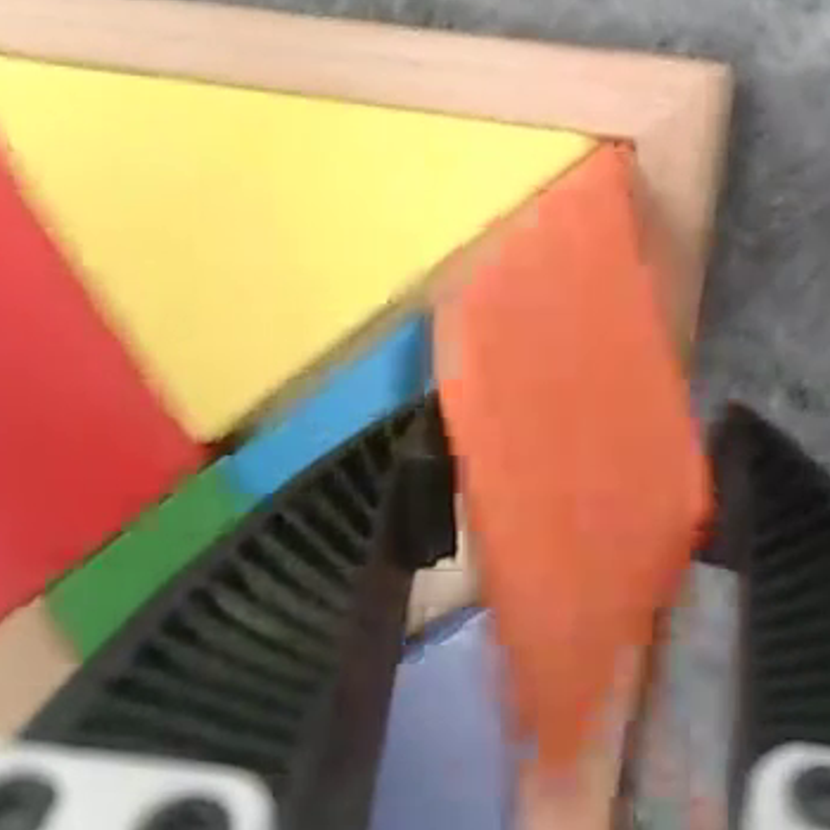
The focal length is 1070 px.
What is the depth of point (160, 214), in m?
0.150
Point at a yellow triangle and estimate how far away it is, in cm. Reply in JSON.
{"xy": [240, 224], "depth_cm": 14.7}
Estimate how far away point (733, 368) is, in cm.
13.8
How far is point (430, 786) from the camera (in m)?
0.145
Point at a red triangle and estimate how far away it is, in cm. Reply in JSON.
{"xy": [46, 437], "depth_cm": 15.9}
